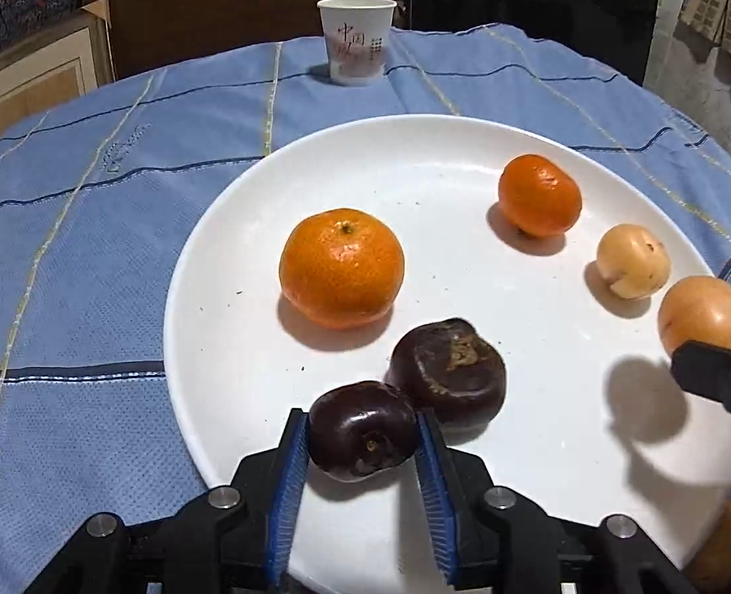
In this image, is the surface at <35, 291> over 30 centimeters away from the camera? no
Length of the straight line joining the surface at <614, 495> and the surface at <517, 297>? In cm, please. 9.9 centimeters
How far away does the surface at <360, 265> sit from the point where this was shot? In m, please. 0.139 meters
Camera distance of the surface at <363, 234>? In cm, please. 14.4 centimeters
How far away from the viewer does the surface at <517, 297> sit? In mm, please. 182 millimeters
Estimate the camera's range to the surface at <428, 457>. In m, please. 0.095 meters
